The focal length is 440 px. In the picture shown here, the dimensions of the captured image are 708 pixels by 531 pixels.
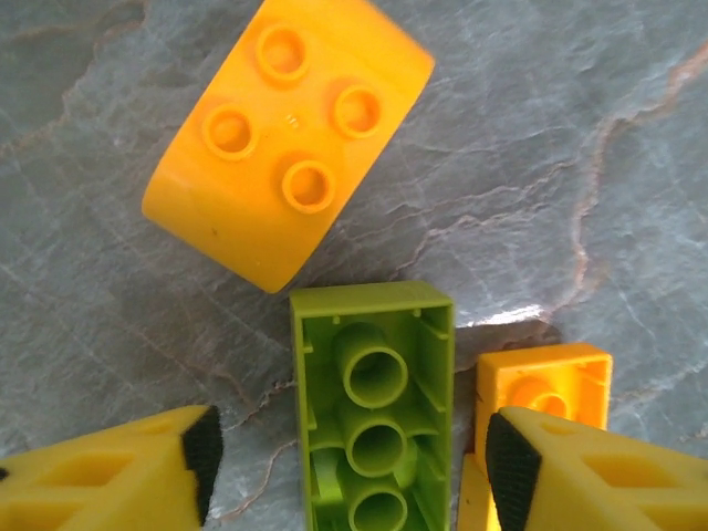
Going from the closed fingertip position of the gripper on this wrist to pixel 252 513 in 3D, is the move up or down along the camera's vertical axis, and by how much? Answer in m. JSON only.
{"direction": "down", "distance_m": 0.029}

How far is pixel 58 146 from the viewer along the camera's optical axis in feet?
0.289

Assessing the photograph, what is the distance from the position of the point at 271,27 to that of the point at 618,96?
0.090 m

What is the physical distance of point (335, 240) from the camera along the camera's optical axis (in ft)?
0.337

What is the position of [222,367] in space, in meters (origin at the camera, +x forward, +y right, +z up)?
(0.103, -0.030, -0.024)

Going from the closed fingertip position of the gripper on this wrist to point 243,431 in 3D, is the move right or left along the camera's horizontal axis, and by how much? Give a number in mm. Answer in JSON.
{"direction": "left", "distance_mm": 27}

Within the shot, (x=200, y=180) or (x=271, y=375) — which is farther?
(x=271, y=375)

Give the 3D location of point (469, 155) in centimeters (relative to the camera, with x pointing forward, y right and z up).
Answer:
(10.5, 2.9, 2.7)

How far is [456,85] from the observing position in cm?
10.2

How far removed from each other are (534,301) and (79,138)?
11.4cm

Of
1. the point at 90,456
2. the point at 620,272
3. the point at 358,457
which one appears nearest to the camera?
the point at 90,456

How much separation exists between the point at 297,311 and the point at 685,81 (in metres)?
0.117

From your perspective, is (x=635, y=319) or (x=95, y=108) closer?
(x=95, y=108)

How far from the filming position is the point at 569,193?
112mm

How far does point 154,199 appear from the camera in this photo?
0.081 meters

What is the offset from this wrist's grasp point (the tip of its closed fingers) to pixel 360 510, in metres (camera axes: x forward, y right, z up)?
(0.004, 0.001, -0.020)

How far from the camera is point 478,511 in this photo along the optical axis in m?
0.111

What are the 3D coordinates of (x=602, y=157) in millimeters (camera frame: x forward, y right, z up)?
(112, 66, 28)

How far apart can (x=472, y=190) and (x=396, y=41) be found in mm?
41

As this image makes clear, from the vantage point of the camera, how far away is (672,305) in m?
0.125

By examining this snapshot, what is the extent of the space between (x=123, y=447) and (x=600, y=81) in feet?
0.431

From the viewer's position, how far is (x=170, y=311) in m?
0.098

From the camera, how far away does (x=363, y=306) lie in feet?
0.274

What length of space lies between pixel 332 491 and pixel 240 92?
8.8 cm

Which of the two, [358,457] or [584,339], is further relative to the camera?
[584,339]

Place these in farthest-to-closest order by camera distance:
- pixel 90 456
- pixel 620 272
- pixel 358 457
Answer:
pixel 620 272
pixel 358 457
pixel 90 456

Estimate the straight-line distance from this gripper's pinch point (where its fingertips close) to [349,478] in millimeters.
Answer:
12
